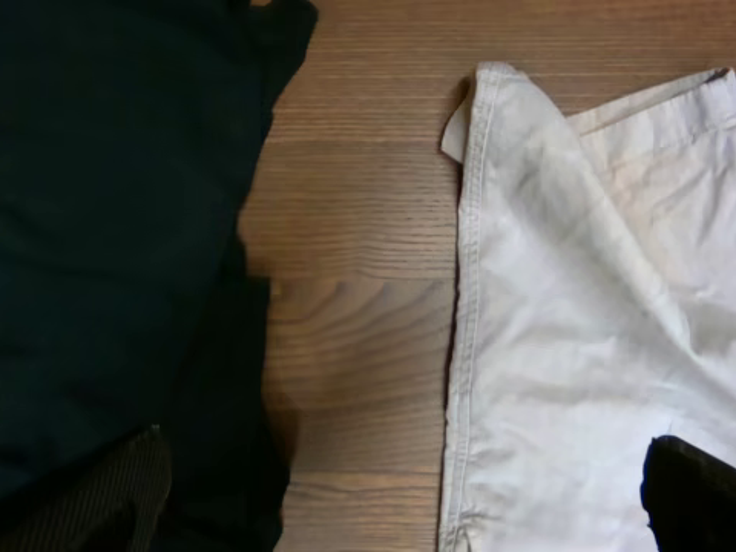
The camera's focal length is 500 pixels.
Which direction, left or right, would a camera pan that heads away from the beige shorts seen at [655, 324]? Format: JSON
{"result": "left"}

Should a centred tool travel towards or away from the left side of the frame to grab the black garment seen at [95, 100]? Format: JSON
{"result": "towards"}

